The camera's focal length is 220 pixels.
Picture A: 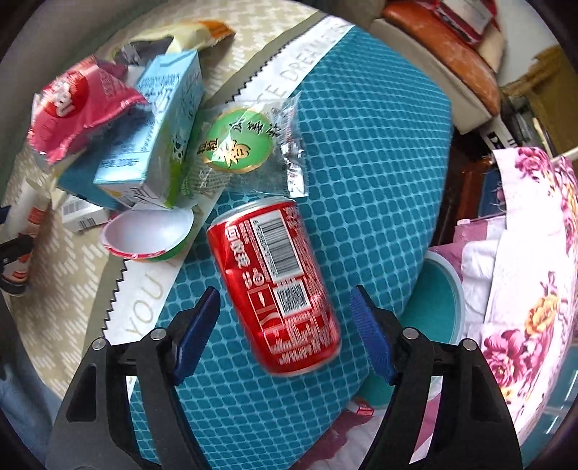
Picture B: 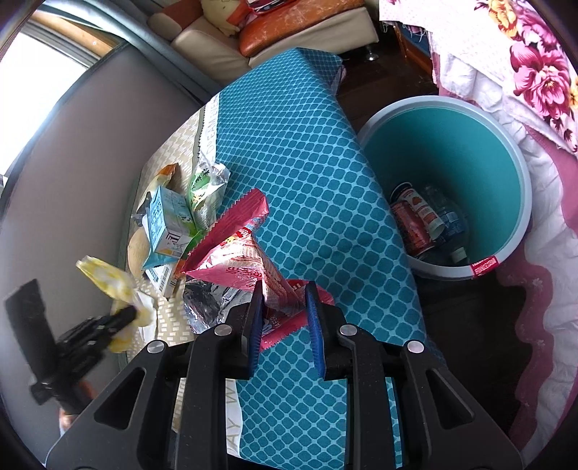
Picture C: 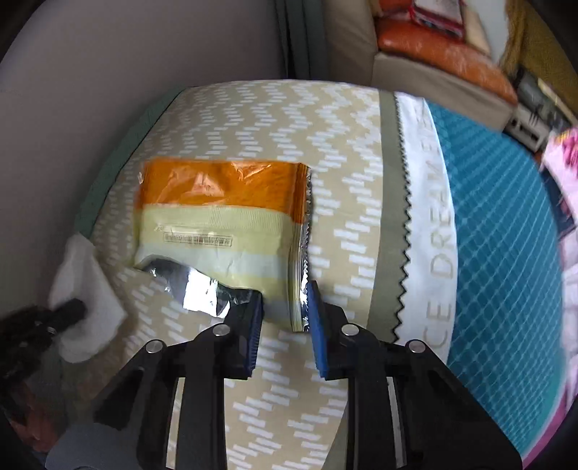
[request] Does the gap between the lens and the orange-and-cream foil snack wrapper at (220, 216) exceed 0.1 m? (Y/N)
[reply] Y
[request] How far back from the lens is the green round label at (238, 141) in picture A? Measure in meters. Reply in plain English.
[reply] The camera is 0.134 m from the green round label at (238, 141) in picture A.
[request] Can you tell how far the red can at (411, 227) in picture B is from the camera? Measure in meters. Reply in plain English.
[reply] The red can at (411, 227) in picture B sits about 0.305 m away.
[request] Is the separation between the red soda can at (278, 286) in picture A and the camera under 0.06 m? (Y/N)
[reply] N
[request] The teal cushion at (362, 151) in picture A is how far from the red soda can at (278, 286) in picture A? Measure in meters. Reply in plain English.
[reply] That's roughly 0.145 m.
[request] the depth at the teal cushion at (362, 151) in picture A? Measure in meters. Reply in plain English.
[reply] Looks like 0.184 m.
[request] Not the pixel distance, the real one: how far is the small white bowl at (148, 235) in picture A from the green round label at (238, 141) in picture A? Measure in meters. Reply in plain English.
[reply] The distance is about 0.085 m.
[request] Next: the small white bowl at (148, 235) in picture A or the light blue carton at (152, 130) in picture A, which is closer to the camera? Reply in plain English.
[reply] The light blue carton is closer to the camera.
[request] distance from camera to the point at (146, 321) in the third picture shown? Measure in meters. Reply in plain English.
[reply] The depth is 0.138 m.
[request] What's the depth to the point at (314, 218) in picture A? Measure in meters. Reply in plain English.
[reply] About 0.169 m.
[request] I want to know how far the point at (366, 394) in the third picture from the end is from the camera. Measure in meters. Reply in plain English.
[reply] About 0.254 m.
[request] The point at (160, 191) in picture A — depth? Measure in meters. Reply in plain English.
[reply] About 0.114 m.
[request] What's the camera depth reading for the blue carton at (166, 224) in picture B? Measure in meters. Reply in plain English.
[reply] It's roughly 0.227 m from the lens.
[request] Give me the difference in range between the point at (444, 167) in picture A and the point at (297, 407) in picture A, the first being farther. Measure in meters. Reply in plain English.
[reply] Approximately 0.054 m.
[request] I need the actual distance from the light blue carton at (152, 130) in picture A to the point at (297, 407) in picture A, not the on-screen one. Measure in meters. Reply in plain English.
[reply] Best guess: 0.227 m.
